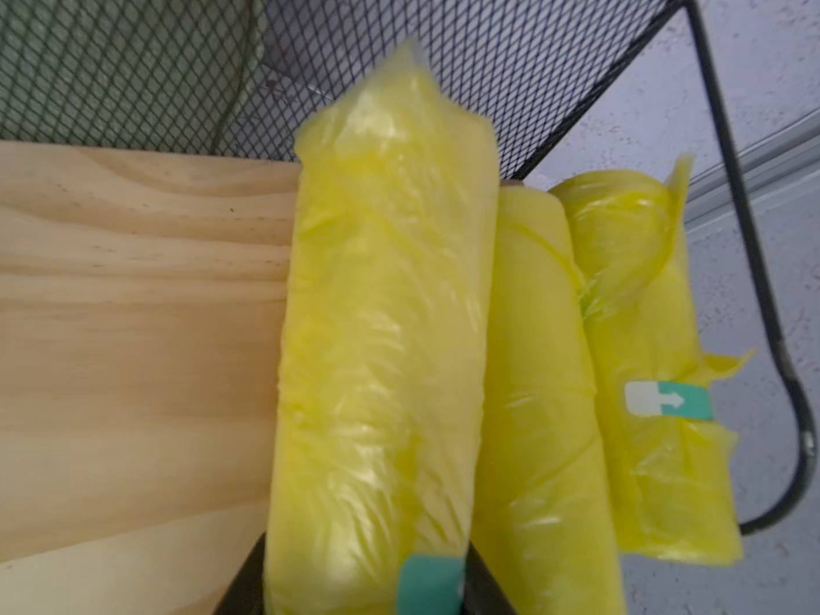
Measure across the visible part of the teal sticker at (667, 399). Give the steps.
Actual size ≈ 2.7 cm
Edges: (625, 396), (711, 403)
Apparent size = √((711 − 625)² + (403 − 396)²) = 86 px
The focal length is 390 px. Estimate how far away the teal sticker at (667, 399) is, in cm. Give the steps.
Distance = focal length × actual size / apparent size = 390 × 2.7 / 86 = 12.2 cm
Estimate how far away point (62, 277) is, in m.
0.118
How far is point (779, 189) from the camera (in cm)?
36.8
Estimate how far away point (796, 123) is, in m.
0.348
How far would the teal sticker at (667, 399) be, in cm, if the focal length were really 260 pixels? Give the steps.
Distance = focal length × actual size / apparent size = 260 × 2.7 / 86 = 8.2 cm
